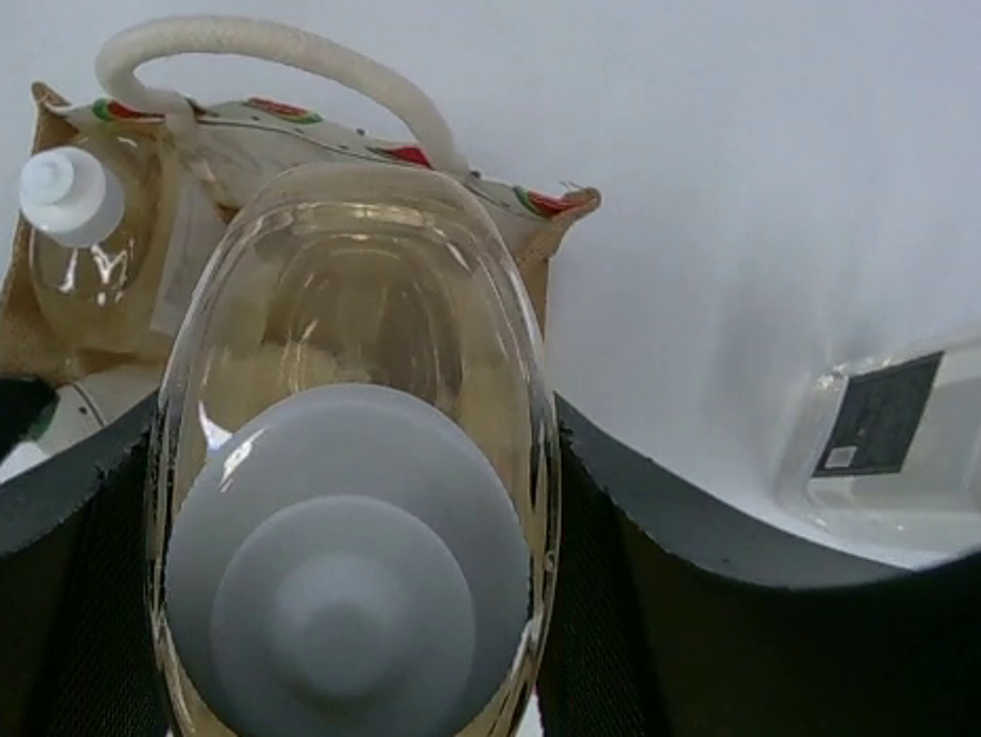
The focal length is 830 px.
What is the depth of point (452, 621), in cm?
7.9
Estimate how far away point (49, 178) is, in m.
0.267
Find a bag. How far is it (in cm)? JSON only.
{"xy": [233, 144], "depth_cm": 32.6}
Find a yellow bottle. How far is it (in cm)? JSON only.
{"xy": [355, 503], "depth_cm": 7.9}
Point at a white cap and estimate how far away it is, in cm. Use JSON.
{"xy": [72, 201], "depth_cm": 27.4}
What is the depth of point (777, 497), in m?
0.403
